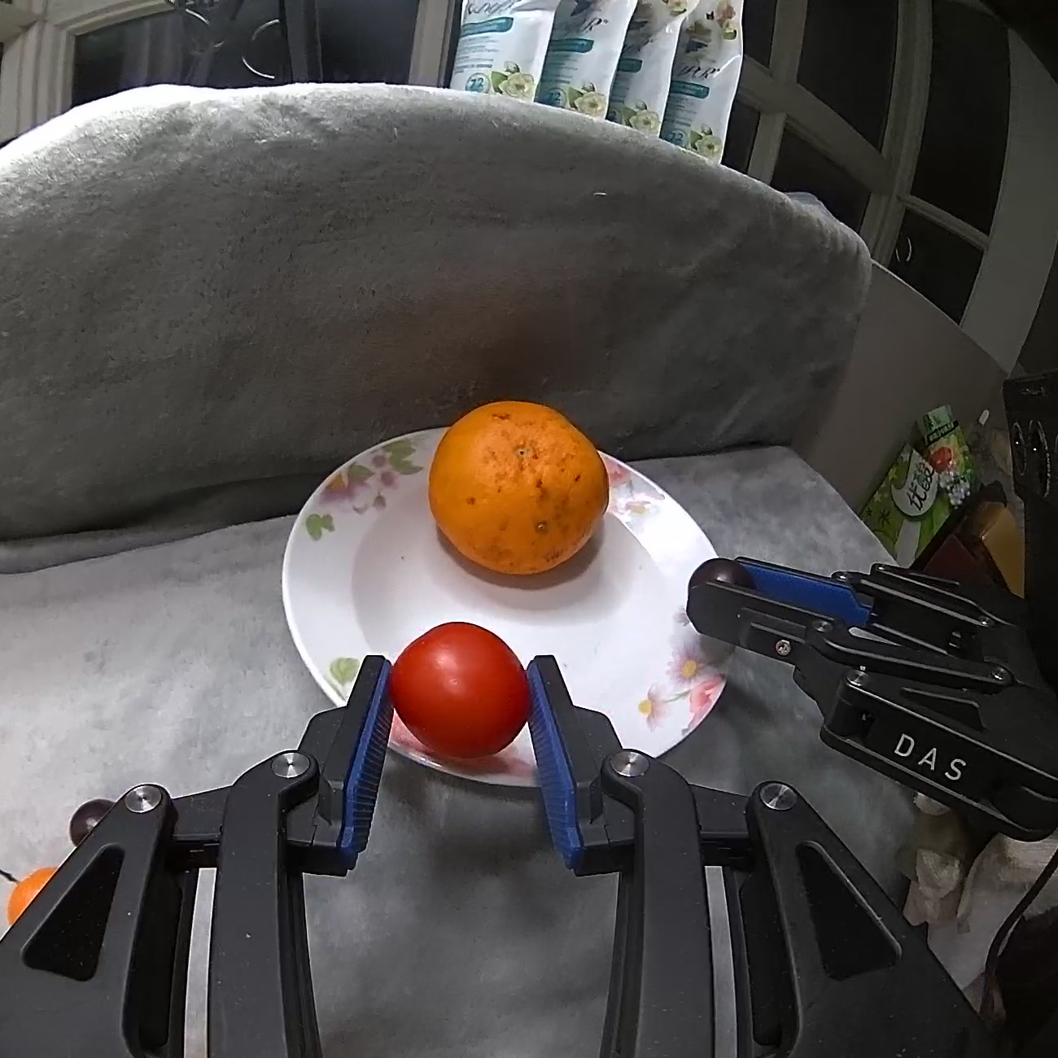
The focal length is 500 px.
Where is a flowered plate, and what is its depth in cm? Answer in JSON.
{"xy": [348, 587], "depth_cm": 18.7}
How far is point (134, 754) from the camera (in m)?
0.141
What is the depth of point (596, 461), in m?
0.197
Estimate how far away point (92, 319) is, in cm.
13.1
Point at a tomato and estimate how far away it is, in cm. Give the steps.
Position in the image: (458, 688)
Endpoints: (412, 734), (511, 650)
Apparent span = sqrt((511 - 412)**2 + (734 - 650)**2) = 130 px
Real span ~ 3.0 cm
Depth = focal length * real span / apparent span = 500 * 3.0 / 130 = 11.5 cm
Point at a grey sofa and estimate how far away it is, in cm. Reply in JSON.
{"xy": [62, 666], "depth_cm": 15.7}
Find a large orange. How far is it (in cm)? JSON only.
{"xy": [518, 486], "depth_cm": 18.3}
